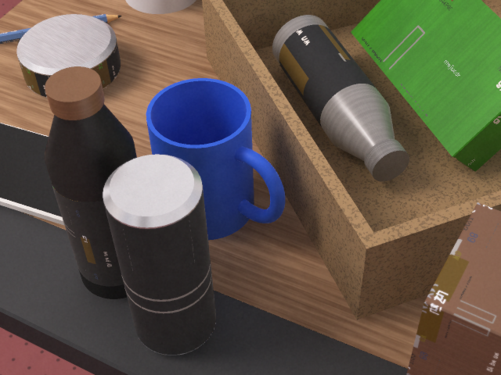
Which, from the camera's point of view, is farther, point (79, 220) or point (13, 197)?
point (13, 197)

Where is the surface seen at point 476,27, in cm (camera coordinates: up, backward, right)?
(12.1, -58.3, 17.0)

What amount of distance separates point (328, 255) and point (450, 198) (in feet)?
0.37

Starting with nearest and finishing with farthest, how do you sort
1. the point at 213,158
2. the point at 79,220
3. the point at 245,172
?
the point at 79,220, the point at 213,158, the point at 245,172

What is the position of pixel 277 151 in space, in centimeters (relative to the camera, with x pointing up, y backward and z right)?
(2.6, -56.8, 2.0)

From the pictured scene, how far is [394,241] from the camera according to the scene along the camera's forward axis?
0.46 metres

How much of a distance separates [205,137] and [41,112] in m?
0.17

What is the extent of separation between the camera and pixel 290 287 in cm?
52.4

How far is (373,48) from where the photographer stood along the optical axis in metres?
0.65

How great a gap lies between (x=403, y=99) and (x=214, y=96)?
0.19 m

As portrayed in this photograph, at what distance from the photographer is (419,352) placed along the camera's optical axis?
1.178 ft

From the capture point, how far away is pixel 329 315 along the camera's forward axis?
508mm

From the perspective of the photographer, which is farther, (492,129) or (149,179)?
(492,129)

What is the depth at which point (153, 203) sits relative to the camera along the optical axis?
1.311 ft

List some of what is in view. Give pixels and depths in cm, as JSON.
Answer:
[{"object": "can", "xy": [163, 251], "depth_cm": 40.9}]

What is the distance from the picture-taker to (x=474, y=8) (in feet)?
1.93

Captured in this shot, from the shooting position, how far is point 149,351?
49.3 cm

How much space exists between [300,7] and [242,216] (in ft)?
0.75
